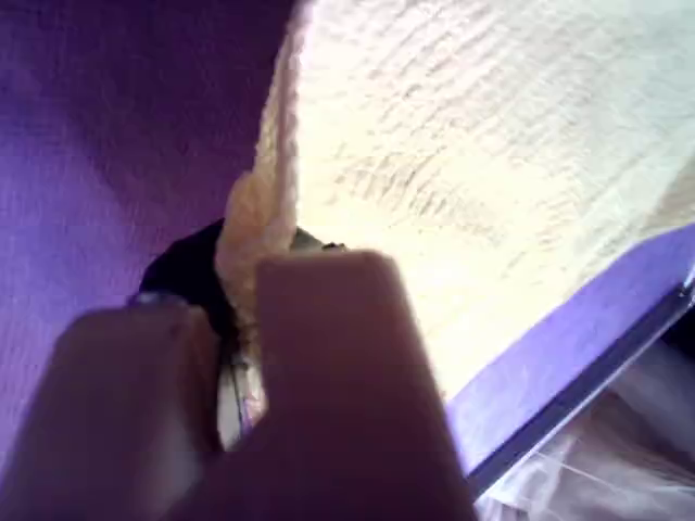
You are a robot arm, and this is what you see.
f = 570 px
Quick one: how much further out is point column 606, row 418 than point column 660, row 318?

196 mm

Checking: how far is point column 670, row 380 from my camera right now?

782 mm

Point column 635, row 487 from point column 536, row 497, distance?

149 mm

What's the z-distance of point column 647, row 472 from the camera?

756 mm

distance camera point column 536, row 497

875 mm

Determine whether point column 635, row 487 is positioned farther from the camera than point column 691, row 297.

Yes

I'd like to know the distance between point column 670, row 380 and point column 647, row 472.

129 mm

